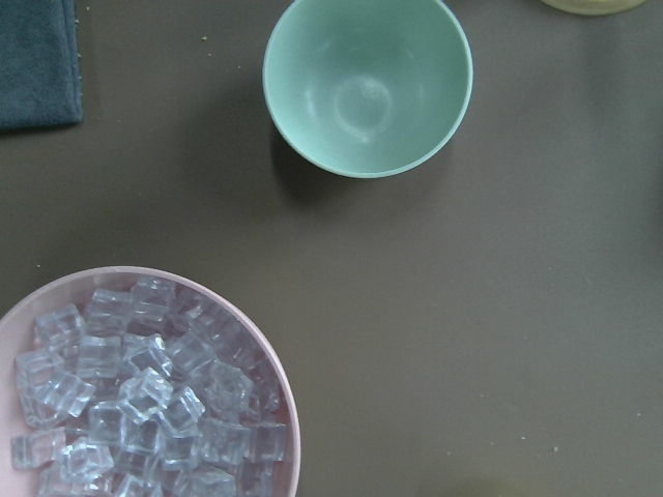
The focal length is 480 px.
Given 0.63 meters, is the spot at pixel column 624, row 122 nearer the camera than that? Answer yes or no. Yes.
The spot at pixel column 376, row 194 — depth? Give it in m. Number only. 0.358
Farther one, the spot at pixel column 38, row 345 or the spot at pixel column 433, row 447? spot at pixel column 433, row 447
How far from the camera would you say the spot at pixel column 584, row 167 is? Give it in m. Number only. 0.351
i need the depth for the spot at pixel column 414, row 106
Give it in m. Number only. 0.343
